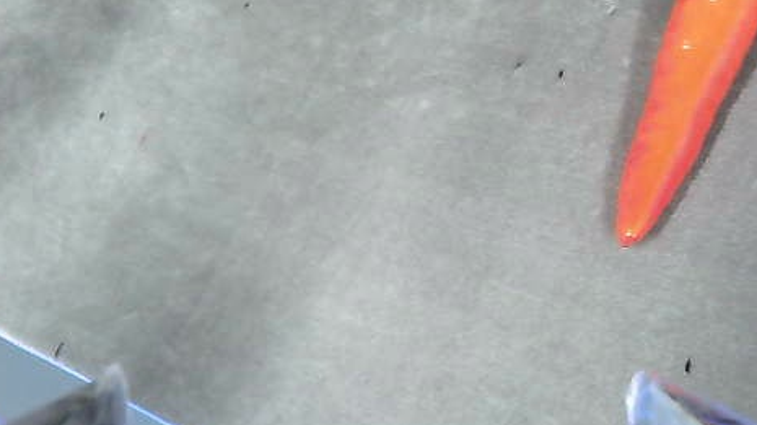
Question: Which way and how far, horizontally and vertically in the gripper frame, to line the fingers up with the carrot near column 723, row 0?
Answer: 155 millimetres to the right, 58 millimetres up.

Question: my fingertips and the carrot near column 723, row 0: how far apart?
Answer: 290 millimetres.

